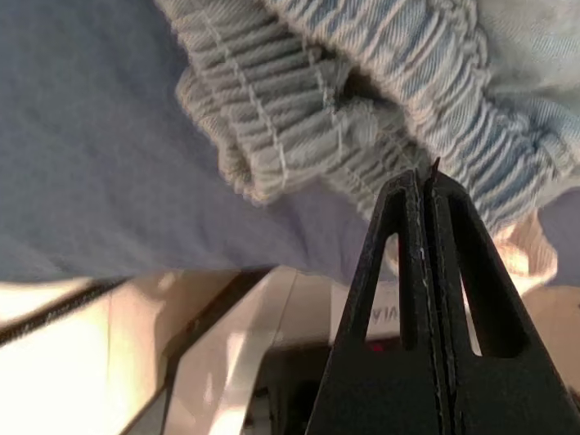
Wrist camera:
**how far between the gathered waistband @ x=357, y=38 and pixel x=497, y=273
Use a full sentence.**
distance from the gathered waistband @ x=357, y=38 to pixel x=497, y=273 is roughly 3 in

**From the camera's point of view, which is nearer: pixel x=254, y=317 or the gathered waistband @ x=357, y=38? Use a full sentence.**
In the depth comparison of pixel x=254, y=317 and the gathered waistband @ x=357, y=38, the closer one is the gathered waistband @ x=357, y=38.

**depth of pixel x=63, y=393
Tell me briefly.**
From the lens, pixel x=63, y=393 is about 33 in away.

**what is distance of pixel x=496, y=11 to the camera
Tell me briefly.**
The camera is separated from pixel x=496, y=11 by 7 in.

